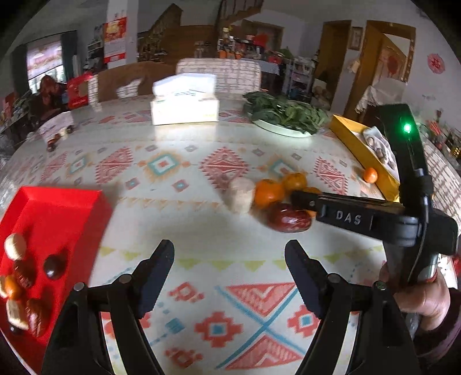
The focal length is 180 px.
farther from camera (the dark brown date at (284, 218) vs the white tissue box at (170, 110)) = the white tissue box
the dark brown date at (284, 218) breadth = 1 inch
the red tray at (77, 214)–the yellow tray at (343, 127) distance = 22 inches
